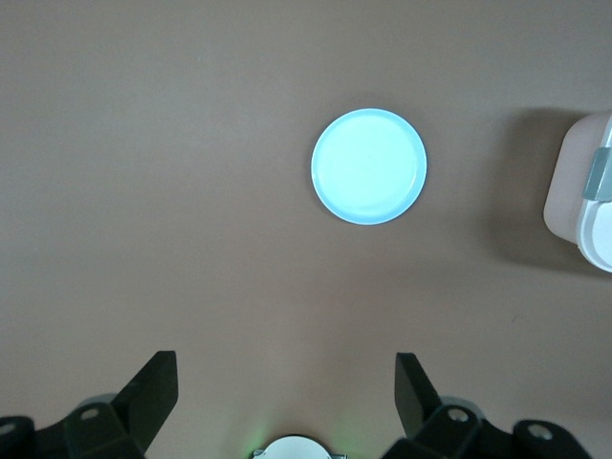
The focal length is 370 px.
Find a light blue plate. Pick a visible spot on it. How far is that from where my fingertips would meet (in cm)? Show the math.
Where the fingertips would meet: pixel (285, 373), depth: about 16.4 cm
Light blue plate: pixel (368, 167), depth: about 61.2 cm
Ahead = object depth - fingertip depth = 61.2 - 16.4 = 44.8 cm
Right of the fingertips: about 10.9 cm
Down from the fingertips: about -17.1 cm
Straight-line distance = sqrt(ahead^2 + right^2 + down^2) = sqrt(44.8^2 + 10.9^2 + (-17.1)^2) = 49.2 cm
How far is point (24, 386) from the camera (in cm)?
73.9
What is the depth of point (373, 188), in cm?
61.9
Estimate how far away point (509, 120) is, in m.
0.588
